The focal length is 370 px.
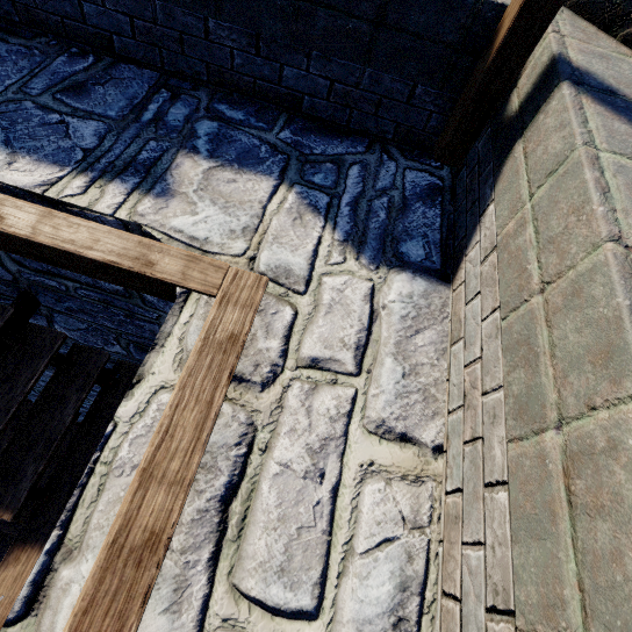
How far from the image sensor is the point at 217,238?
7.13 ft

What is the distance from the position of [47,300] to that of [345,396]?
9.98ft

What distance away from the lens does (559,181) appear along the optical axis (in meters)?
1.51

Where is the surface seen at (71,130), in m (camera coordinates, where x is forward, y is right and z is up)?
(2.38, -1.60, 1.21)

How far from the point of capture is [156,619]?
1.30 m

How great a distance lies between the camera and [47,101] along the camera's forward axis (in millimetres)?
2470

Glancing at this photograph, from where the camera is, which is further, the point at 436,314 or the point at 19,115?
the point at 19,115

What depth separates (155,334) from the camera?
3400 millimetres

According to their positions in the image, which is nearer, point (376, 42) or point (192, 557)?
point (192, 557)

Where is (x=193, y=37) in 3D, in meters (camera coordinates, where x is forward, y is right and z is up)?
(2.60, -0.87, 1.98)

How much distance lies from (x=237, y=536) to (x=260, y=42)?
2954 mm

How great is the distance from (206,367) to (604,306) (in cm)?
153

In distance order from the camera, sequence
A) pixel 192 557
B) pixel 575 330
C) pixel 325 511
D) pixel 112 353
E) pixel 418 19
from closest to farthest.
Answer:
pixel 575 330 → pixel 192 557 → pixel 325 511 → pixel 418 19 → pixel 112 353

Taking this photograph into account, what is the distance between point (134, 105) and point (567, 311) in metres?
2.95

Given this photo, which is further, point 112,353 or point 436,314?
point 112,353

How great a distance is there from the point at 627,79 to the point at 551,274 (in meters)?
1.31

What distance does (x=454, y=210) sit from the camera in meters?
2.68

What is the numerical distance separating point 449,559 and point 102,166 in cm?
277

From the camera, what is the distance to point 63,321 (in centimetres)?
366

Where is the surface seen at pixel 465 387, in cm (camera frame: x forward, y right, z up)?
(178, 70, -34)

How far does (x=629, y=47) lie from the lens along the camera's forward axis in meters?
2.09

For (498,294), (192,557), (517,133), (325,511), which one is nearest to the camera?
(192,557)

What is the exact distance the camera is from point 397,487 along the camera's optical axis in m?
1.68
